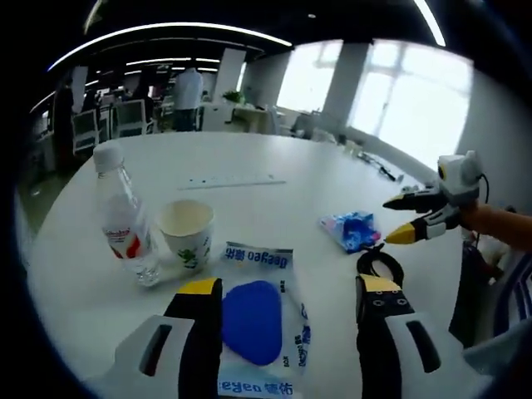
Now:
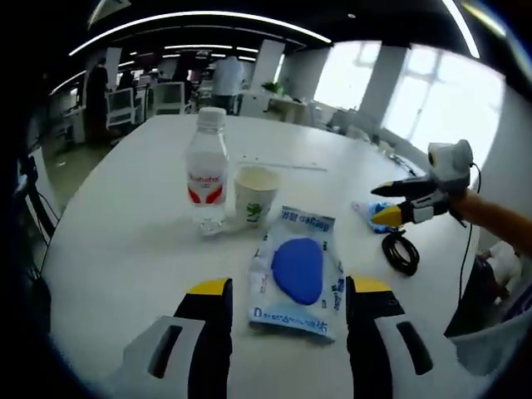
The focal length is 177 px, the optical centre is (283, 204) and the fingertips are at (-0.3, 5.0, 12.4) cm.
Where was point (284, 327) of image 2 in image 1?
[237, 397]
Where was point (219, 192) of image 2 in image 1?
[136, 244]
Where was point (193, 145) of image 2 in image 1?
[99, 192]
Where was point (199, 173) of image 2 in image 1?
[109, 227]
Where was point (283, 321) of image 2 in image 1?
[234, 391]
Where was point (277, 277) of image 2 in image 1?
[224, 336]
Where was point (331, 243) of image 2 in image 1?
[290, 281]
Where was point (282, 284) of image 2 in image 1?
[231, 343]
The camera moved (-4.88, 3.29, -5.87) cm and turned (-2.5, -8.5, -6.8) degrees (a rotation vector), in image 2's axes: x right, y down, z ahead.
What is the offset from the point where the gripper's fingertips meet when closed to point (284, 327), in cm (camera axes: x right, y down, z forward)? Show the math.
Match in image 1: (237, 397)
Lens distortion: too large to triangulate
Depth ≈ 17.1 cm
Right of the camera ≈ 0.1 cm
Down from the camera ≈ 14.4 cm
Offset = (right, down, depth) - fingertips = (0.1, 14.4, 17.1) - (-0.3, 5.0, 12.4) = (0.4, 9.4, 4.7) cm
Would closing now pinch that exact spot? no
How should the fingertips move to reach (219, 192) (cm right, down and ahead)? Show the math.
Match in image 1: (136, 244)
Lens distortion: too large to triangulate
Depth ≈ 20.6 cm
Right of the camera ≈ -7.9 cm
Down from the camera ≈ -1.5 cm
Offset = (right, down, depth) - fingertips = (-7.9, -1.5, 20.6) - (-0.3, 5.0, 12.4) = (-7.6, -6.5, 8.2) cm
Would closing now pinch that exact spot? no
